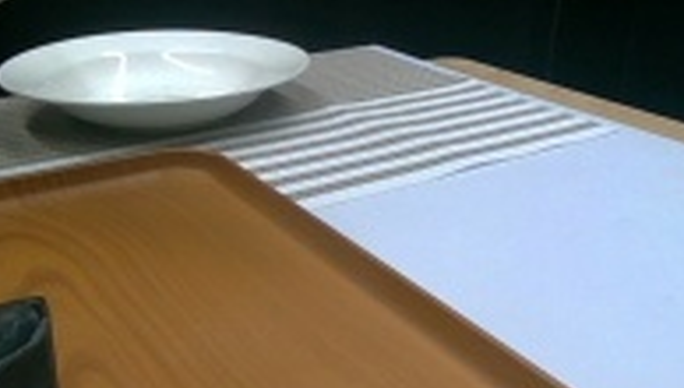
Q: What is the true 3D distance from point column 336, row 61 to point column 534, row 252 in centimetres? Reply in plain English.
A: It comes to 37.7 centimeters.
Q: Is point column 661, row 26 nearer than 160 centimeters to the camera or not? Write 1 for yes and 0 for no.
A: 1
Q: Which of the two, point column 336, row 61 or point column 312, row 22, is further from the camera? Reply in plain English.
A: I'd go with point column 312, row 22.
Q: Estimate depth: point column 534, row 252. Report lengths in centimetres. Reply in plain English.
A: Somewhere near 36.2 centimeters.
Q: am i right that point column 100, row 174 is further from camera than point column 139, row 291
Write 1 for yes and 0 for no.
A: 1
